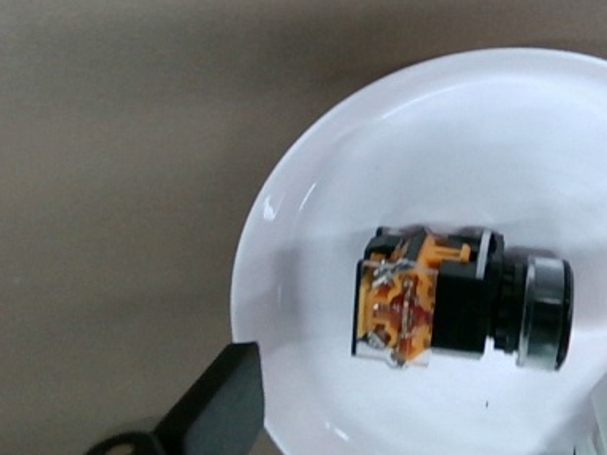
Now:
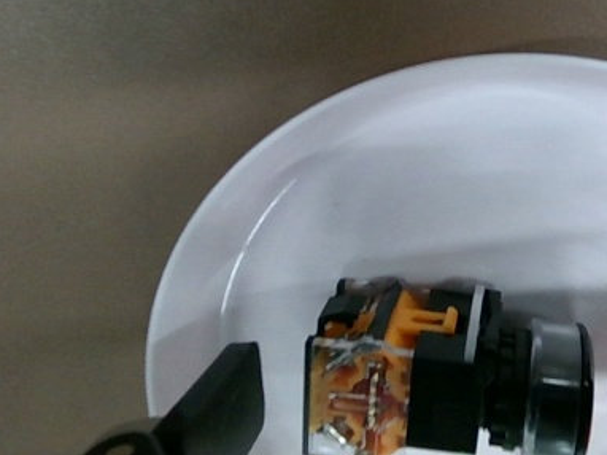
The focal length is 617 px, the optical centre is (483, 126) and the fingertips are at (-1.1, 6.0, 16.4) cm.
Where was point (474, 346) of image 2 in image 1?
[483, 268]
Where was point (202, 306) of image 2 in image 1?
[273, 246]
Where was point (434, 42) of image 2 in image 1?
[451, 42]
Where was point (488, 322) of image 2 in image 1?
[494, 252]
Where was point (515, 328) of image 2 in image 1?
[514, 263]
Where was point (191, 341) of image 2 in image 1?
[265, 275]
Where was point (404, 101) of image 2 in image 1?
[428, 86]
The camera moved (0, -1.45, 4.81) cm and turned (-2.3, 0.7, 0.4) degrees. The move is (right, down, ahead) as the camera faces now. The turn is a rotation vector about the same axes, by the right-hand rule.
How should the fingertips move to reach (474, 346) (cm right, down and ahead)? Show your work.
In image 1: (483, 268)
Lens distortion: small
Without the rotation = (483, 268) rotated by (2.3, -0.7, -0.4) degrees = (476, 242)
Disparity in y = 242 − 346 = -104 px
Pixels from centre = 242 − 126 = 116 px
Depth = (focal length × move down − pixels from centre × move ahead) / disparity = (617 × (-1.45) − 116 × 4.81) / (-104) = (-894.65 − 557.96) / (-104) = -1452.61 / (-104) = 14.0 cm
Right of the camera = (x − centre x) × depth / focal length = (474 − 483) × 14.0 / 617 = -0.2 cm
Down from the camera = (y − centre y) × depth / focal length = (346 − 126) × 14.0 / 617 = 5.0 cm
Offset = (right, down, depth) − fingertips = (-0.2, 5.0, 14.0) − (-1.1, 6.0, 16.4) = (0.9, -1.0, -2.4) cm
Between the fingers? maybe
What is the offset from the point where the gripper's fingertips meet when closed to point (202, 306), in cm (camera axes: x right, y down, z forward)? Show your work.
In image 1: (273, 246)
Lens distortion: small
Without the rotation = (273, 246) rotated by (2.3, -0.7, -0.4) degrees = (267, 222)
Disparity in y = 222 − 306 = -84 px
Pixels from centre = 222 − 126 = 96 px
Depth = (focal length × move down − pixels from centre × move ahead) / disparity = (617 × (-1.45) − 96 × 4.81) / (-84) = (-894.65 − 461.76) / (-84) = -1356.41 / (-84) = 16.1 cm
Right of the camera = (x − centre x) × depth / focal length = (202 − 483) × 16.1 / 617 = -7.3 cm
Down from the camera = (y − centre y) × depth / focal length = (306 − 126) × 16.1 / 617 = 4.7 cm
Offset = (right, down, depth) − fingertips = (-7.3, 4.7, 16.1) − (-1.1, 6.0, 16.4) = (-6.2, -1.3, -0.3) cm
Between the fingers? no
